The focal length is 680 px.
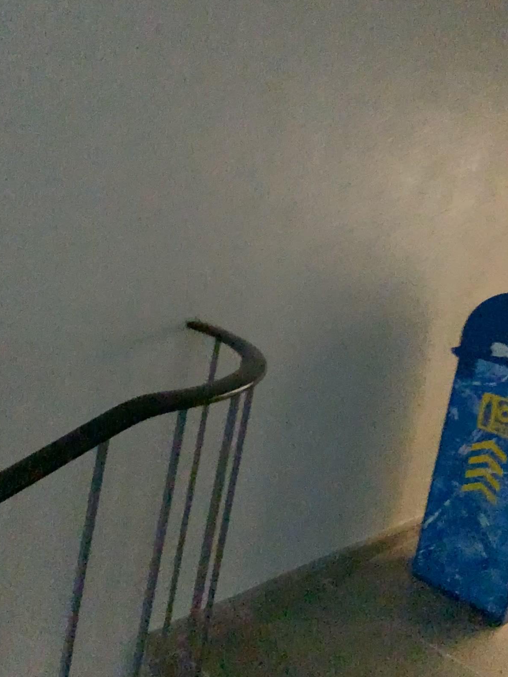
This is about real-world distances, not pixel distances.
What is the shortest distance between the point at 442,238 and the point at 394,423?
0.72 meters

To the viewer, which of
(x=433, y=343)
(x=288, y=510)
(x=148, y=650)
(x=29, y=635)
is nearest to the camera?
(x=29, y=635)

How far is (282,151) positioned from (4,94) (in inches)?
30.3

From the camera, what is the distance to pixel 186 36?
1429 mm

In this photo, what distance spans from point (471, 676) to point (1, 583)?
136 cm

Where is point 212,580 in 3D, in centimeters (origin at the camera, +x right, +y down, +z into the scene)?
(-12, 68, 195)

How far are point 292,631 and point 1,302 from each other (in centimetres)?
134

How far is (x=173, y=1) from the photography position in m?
1.38

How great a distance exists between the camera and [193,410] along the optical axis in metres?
1.62

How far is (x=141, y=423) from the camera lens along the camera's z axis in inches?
62.5

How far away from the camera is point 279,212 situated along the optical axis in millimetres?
1811

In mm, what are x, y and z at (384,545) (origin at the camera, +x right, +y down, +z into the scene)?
(511, 806, 2690)

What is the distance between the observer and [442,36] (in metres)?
2.17

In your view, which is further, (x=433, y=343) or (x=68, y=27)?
(x=433, y=343)

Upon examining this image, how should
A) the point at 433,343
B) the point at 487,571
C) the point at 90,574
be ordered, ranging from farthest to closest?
1. the point at 433,343
2. the point at 487,571
3. the point at 90,574

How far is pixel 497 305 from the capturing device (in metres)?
2.31

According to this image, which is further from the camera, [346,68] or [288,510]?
[288,510]

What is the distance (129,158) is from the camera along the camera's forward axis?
1404 millimetres

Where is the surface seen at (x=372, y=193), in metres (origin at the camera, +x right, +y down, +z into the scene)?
(0.37, -0.45, 2.11)

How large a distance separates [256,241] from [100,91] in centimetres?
60

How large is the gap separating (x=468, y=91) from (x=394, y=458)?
1397mm

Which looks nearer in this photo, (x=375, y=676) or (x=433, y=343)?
(x=375, y=676)

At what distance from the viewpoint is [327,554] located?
8.09ft
